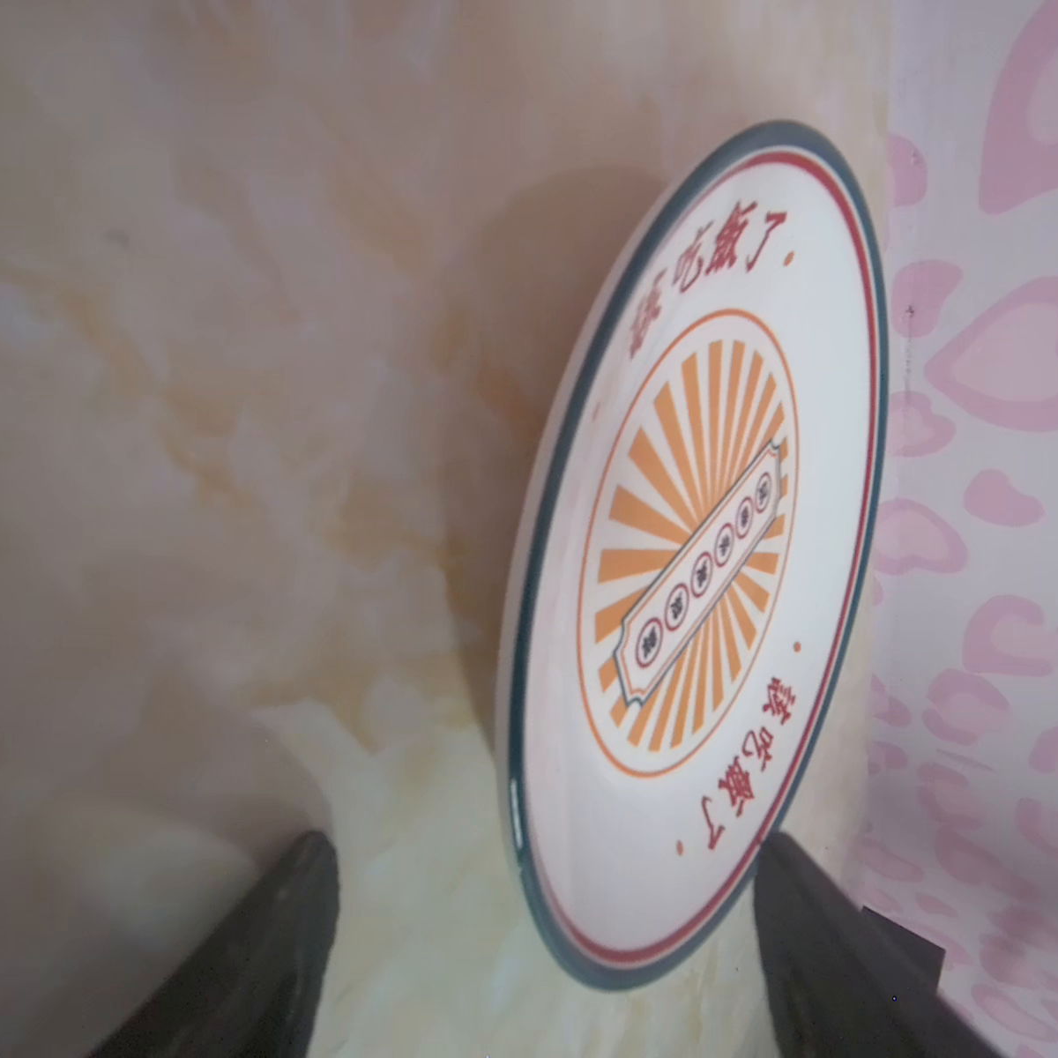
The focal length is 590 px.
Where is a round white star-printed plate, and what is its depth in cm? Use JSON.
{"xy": [688, 570], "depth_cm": 16.2}
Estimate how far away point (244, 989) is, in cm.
6.6
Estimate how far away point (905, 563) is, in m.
0.390
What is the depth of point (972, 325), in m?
0.293
